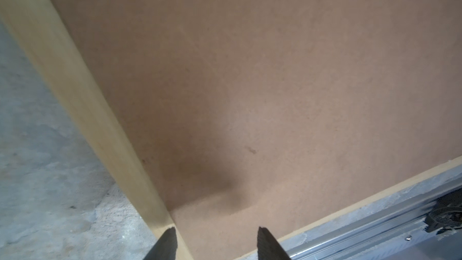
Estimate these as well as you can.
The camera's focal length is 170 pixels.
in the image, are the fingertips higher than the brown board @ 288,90 No.
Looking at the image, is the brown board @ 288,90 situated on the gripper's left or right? Right, I think.
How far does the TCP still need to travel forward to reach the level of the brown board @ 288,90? About 2.8 centimetres, forward only.
